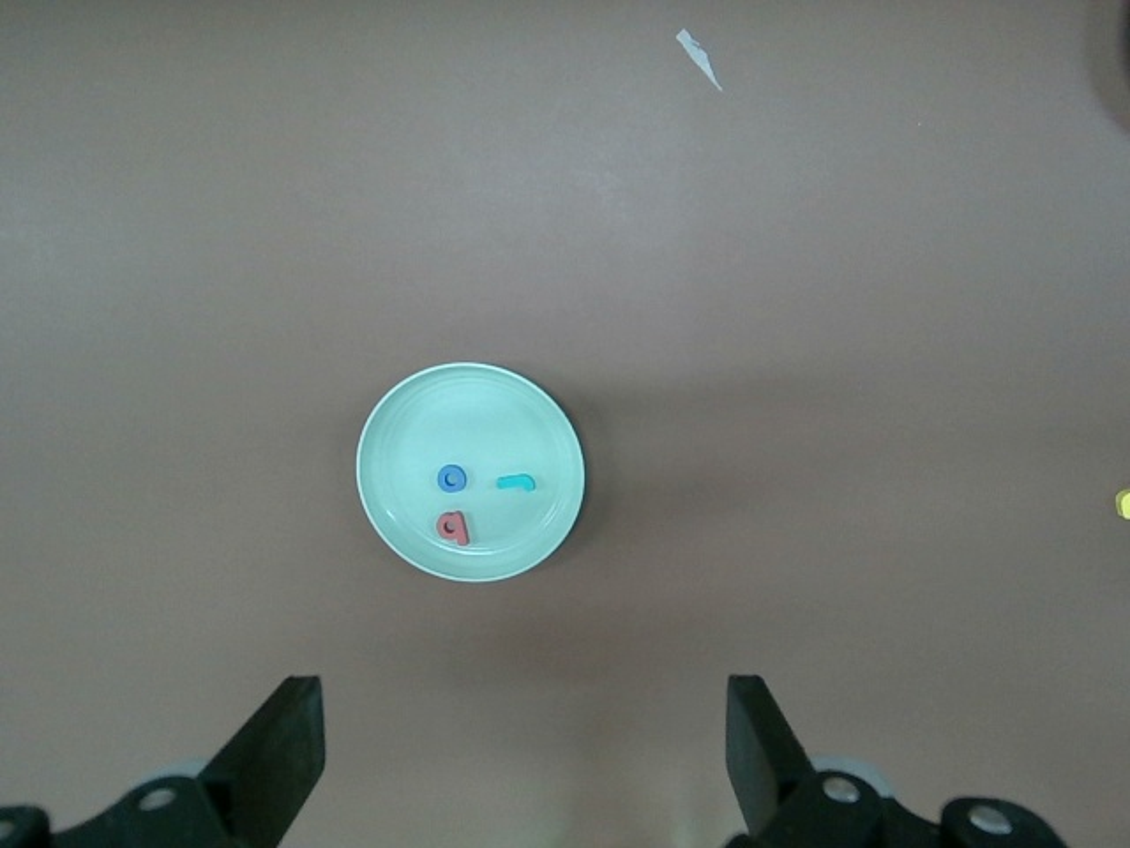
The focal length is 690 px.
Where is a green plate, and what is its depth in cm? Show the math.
Location: (468, 454)
Edge pixels: (357, 472), (583, 472)
Apparent span = 583 - 357 = 226 px
Actual span ≈ 19.8 cm
Distance = focal length * actual span / apparent span = 690 * 19.8 / 226 = 60.5 cm
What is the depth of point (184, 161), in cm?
56.4
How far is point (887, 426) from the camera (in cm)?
59.5
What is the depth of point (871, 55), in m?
0.527
